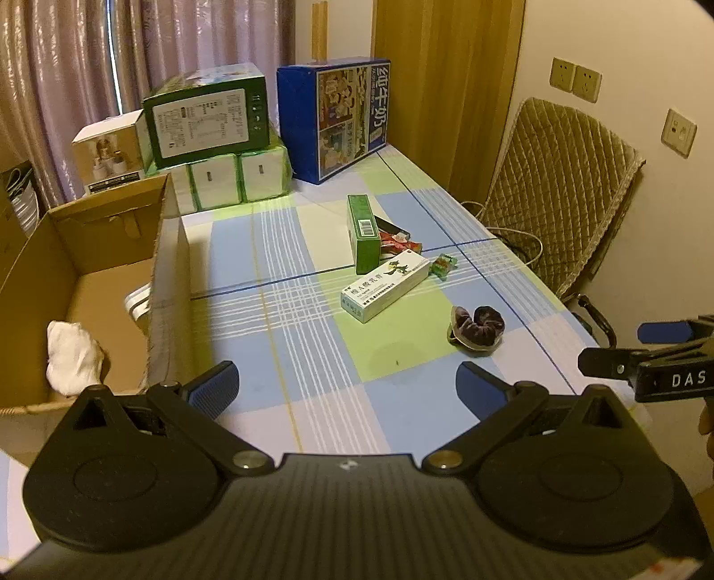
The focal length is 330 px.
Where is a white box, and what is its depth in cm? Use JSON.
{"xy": [390, 280], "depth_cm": 39.8}
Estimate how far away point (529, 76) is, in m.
0.767
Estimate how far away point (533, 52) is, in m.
0.710
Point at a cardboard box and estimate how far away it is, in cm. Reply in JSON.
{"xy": [333, 105], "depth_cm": 55.1}
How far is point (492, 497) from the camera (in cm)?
4.6
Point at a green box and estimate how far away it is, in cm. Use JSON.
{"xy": [365, 242], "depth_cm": 41.0}
